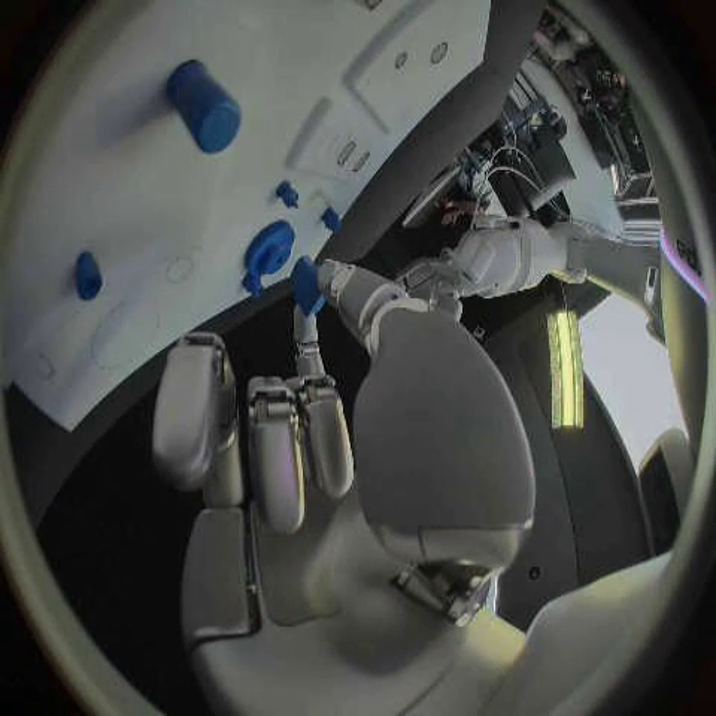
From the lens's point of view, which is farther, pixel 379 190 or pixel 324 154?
pixel 379 190

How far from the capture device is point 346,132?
0.129 metres

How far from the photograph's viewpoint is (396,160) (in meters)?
0.247

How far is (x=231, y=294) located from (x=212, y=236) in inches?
3.81

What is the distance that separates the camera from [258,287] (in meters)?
0.215

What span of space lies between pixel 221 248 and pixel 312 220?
128 millimetres

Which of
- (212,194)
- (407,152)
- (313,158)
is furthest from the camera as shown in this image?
(407,152)

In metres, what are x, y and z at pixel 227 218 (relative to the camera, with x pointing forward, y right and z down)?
(0.120, -0.094, -0.084)

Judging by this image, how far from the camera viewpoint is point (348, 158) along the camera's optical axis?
0.534 ft

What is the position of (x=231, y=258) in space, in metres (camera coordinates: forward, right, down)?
(0.162, -0.114, -0.076)

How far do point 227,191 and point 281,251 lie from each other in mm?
94

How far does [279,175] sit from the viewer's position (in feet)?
0.422

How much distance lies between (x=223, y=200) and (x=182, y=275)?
0.191ft

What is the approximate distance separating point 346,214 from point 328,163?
0.503 feet

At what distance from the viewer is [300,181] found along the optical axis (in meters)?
0.153

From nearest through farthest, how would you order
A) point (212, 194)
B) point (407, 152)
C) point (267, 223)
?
point (212, 194) → point (267, 223) → point (407, 152)

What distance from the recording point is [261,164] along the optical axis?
10.7 centimetres

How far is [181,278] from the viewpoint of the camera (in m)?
0.119

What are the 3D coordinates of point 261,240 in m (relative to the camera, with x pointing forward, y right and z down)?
(0.167, -0.086, -0.089)

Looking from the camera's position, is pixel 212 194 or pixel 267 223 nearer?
pixel 212 194

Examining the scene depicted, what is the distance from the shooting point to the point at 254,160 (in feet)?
0.324

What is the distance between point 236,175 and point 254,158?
0.015 metres
